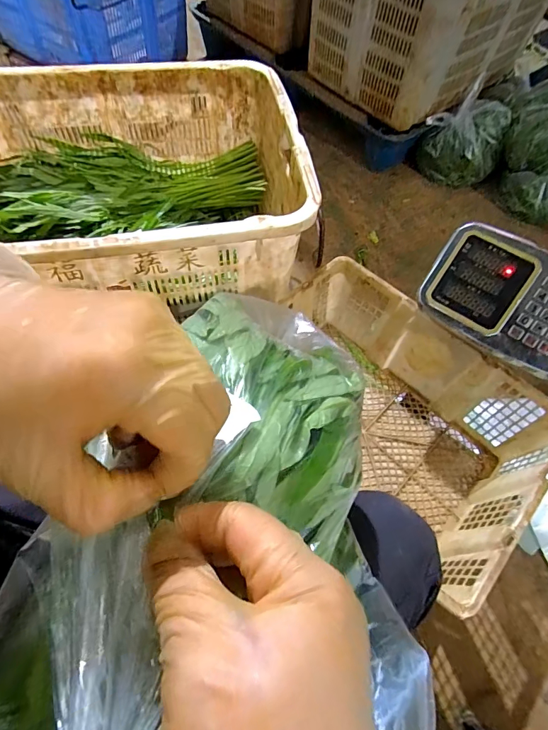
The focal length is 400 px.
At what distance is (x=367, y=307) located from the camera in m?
0.757

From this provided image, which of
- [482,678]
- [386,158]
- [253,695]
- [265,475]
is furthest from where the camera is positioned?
[386,158]

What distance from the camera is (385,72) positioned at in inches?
41.96

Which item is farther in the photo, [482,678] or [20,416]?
[482,678]

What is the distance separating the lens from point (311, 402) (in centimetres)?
23.0

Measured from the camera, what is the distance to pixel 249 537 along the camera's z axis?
5.43 inches

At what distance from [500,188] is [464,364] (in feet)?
2.796

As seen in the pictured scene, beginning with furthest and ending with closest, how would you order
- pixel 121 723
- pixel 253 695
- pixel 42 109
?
pixel 42 109 > pixel 121 723 > pixel 253 695

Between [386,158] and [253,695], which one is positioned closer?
[253,695]

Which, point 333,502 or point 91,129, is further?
point 91,129

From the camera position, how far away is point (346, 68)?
113.4 centimetres

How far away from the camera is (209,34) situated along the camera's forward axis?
1.425 meters

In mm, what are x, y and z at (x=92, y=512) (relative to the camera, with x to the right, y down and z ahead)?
(-59, 48, 132)

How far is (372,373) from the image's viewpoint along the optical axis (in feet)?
2.636

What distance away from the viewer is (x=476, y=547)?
54.4cm

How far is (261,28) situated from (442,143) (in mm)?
701

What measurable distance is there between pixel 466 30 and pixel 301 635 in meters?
1.382

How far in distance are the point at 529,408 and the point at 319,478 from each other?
0.576 m

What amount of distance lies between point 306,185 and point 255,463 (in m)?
0.582

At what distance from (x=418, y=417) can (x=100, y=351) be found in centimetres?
72.7

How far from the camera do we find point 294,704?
0.100 meters

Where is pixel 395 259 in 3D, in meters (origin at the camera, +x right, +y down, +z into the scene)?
(0.322, -0.281, 1.070)

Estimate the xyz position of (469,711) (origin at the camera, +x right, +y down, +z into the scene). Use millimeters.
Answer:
(301, 534, 619)
